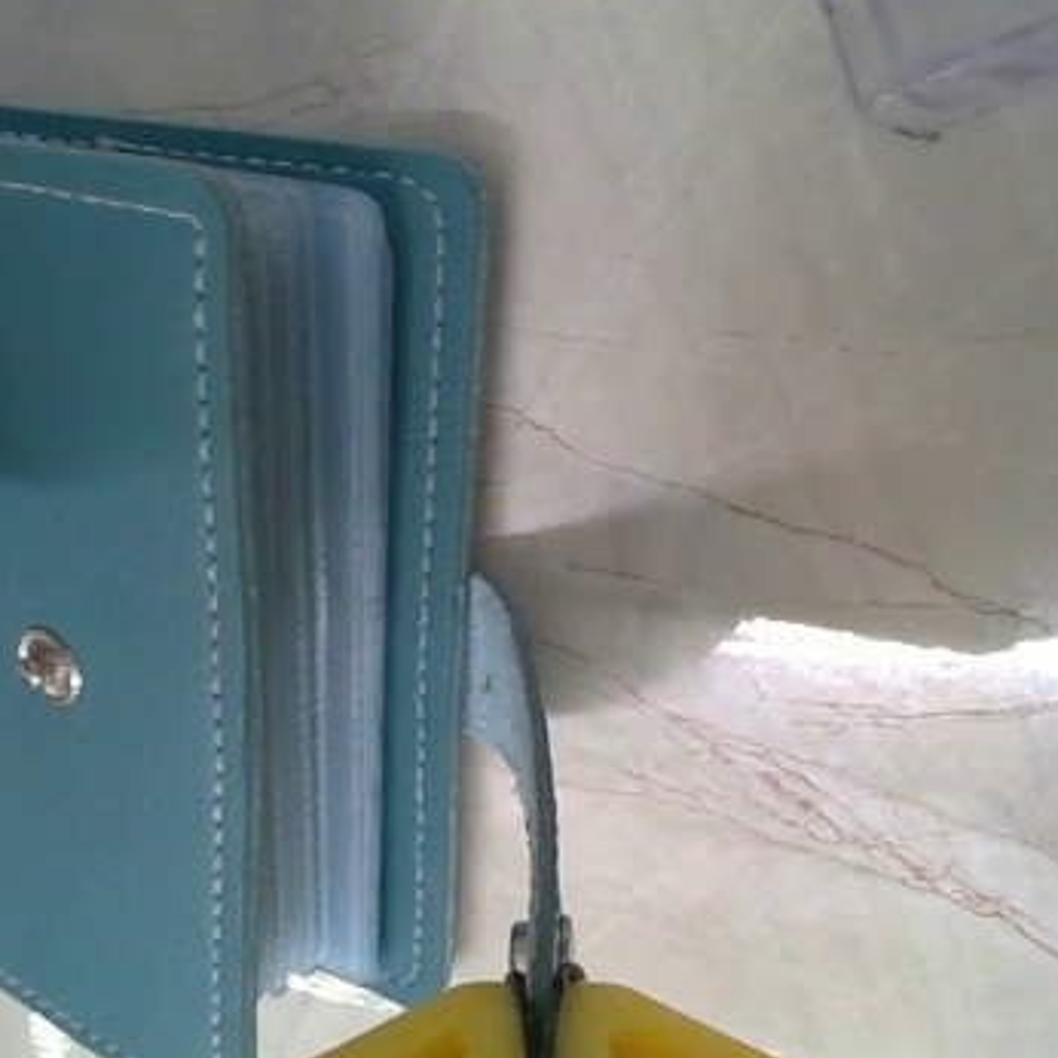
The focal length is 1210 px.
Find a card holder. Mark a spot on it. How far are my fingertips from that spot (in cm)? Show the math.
Where the fingertips would meet: pixel (539, 1053), depth ≈ 9.3 cm
Card holder: pixel (151, 359), depth ≈ 10.2 cm
Forward = object depth − fingertip depth = 10.2 − 9.3 = 0.9 cm
Right of the fingertips ≈ -3.3 cm
Down from the fingertips ≈ -5.6 cm
Total distance = √(forward² + right² + down²) = √(0.9² + (-3.3)² + (-5.6)²) = 6.6 cm
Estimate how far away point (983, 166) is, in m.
0.10
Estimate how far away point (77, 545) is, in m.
0.12
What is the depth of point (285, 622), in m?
0.12
